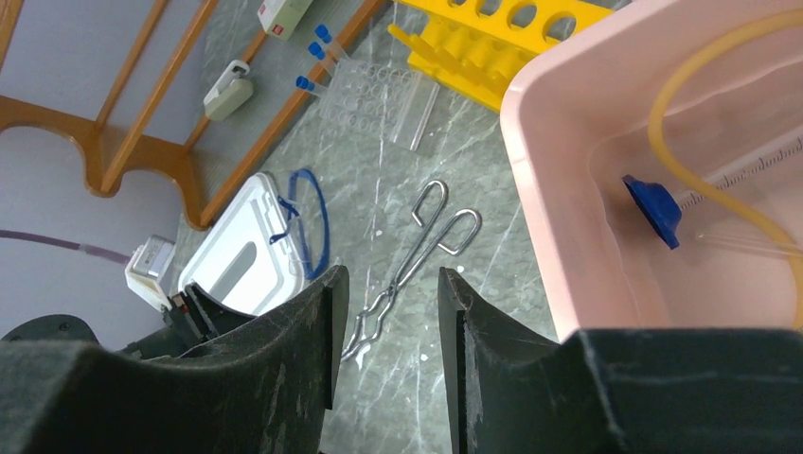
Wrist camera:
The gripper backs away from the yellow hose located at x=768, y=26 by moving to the left.
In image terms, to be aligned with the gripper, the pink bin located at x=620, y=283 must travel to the left.
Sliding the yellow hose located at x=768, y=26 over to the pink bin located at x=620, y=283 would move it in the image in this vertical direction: down.
